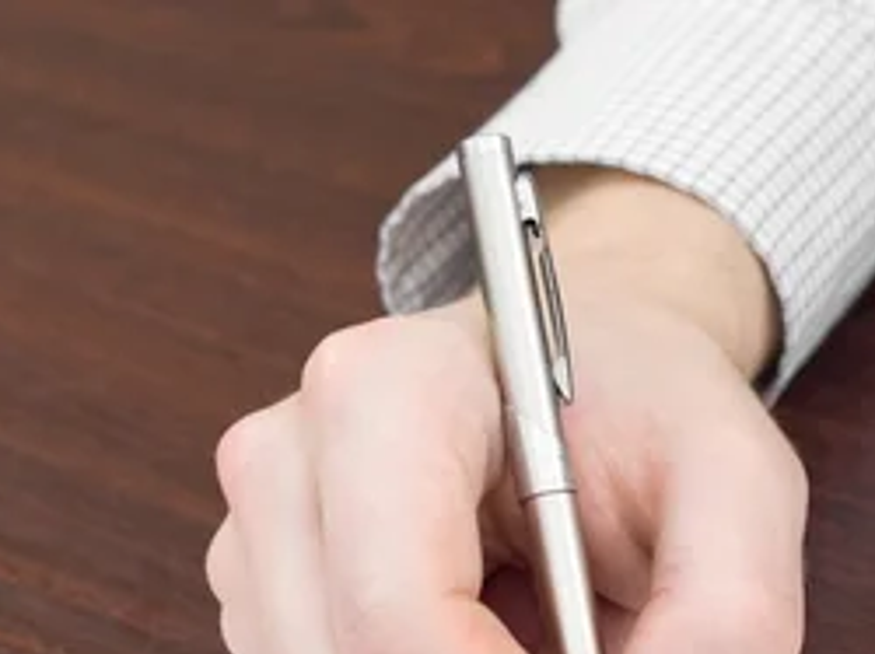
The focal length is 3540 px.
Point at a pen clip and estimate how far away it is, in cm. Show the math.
Location: (544, 285)
Edge pixels: (523, 173), (572, 400)
Apparent size = sqrt((572 - 523)^2 + (400 - 173)^2) = 232 px
Real size ≈ 3.5 cm
Distance from the camera = focal length * real size / apparent size = 3540 * 3.5 / 232 = 53.4 cm
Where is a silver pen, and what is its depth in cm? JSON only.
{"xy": [551, 470], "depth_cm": 51.6}
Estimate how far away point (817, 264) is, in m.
0.613
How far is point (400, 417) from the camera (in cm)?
52.0
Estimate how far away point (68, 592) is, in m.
0.590
